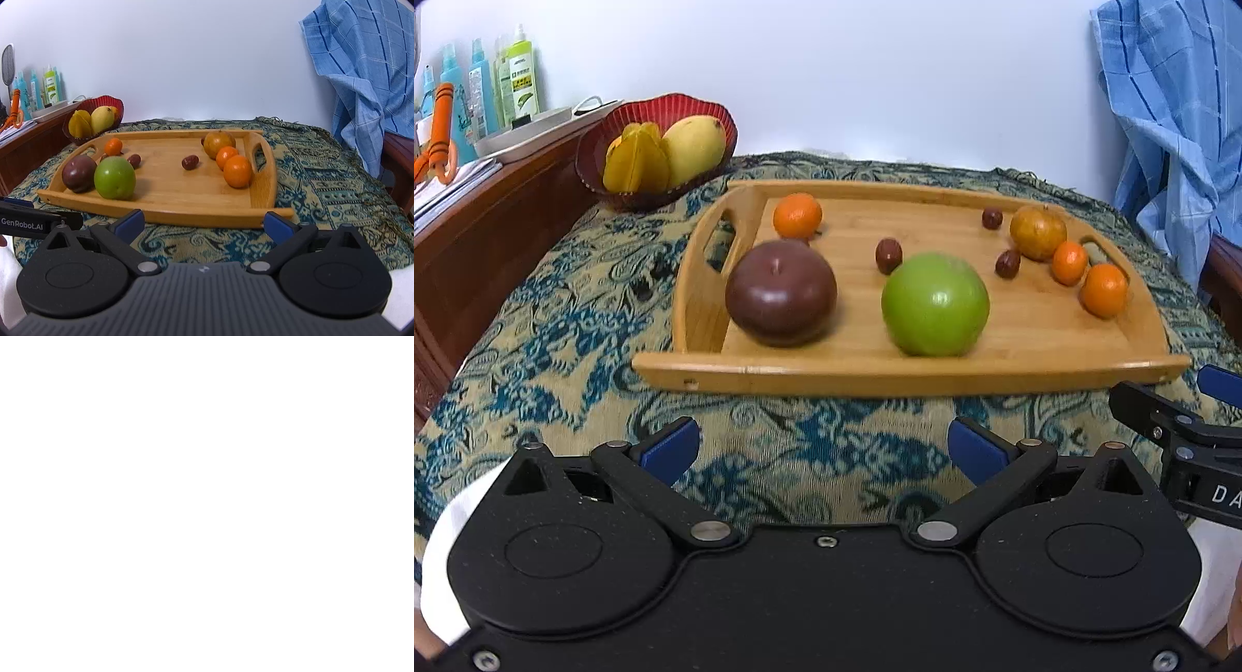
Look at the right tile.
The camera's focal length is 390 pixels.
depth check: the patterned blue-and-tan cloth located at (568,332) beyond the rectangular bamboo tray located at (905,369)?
yep
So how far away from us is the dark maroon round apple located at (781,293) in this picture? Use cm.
20.4 centimetres
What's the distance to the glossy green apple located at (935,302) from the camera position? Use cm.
18.8 centimetres
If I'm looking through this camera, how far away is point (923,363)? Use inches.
7.6 inches
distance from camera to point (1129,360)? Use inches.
7.7 inches
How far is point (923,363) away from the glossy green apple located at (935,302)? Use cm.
3.1 centimetres
